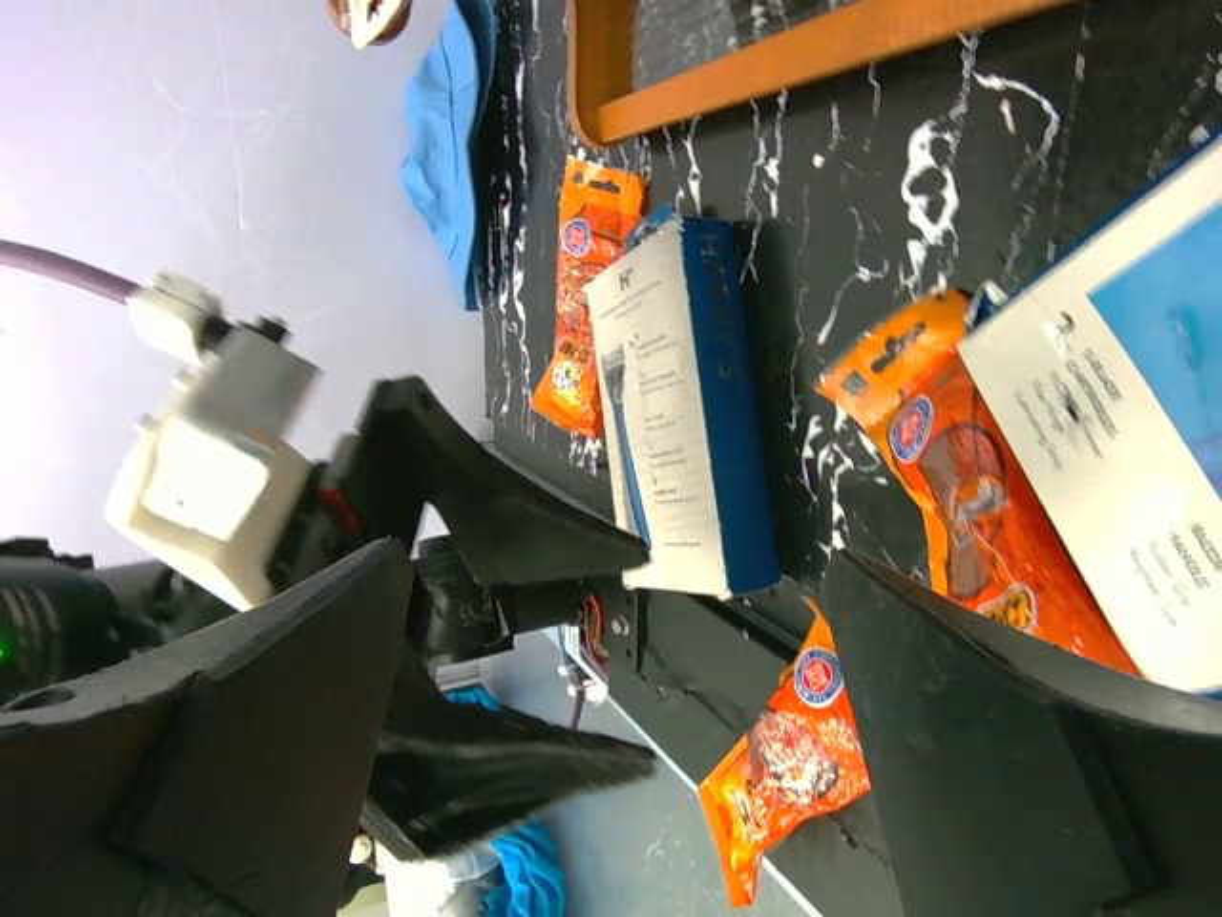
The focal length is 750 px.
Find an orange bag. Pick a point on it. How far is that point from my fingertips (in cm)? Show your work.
Where the fingertips would meet: pixel (609, 564), depth ≈ 14.9 cm
Orange bag: pixel (600, 199), depth ≈ 47.7 cm
Ahead = object depth − fingertip depth = 47.7 − 14.9 = 32.8 cm
Right of the fingertips ≈ -1.0 cm
Down from the fingertips ≈ -19.0 cm
Total distance = √(ahead² + right² + down²) = √(32.8² + (-1.0)² + (-19.0)²) = 37.9 cm
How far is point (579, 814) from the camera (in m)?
0.656
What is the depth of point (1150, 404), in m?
0.182
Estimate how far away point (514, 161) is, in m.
0.636
